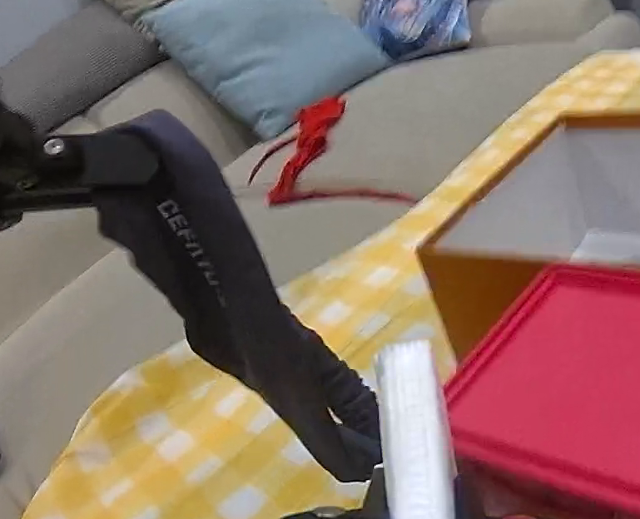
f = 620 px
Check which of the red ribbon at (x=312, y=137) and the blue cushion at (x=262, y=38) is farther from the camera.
the blue cushion

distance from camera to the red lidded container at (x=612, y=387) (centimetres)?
20.2 centimeters

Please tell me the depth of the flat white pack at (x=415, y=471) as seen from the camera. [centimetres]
11.2 centimeters

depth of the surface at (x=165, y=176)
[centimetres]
19.6 centimeters

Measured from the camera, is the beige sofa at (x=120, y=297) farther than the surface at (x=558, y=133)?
yes

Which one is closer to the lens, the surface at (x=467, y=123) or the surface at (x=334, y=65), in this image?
the surface at (x=467, y=123)

